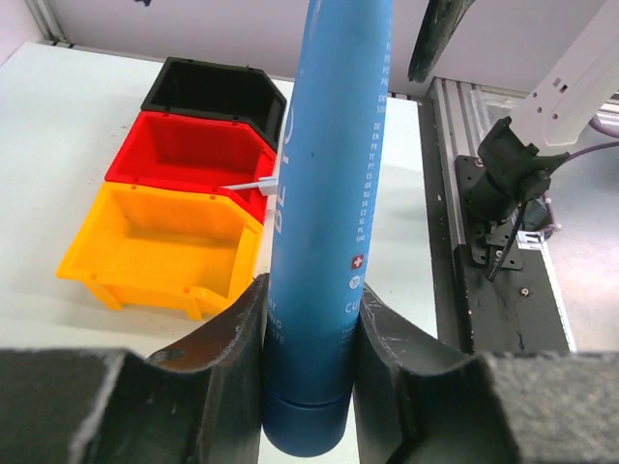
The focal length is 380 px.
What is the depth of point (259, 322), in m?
0.12
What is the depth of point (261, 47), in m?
0.70
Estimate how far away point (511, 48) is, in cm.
66.1
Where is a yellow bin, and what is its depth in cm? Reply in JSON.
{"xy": [151, 246], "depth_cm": 46.3}
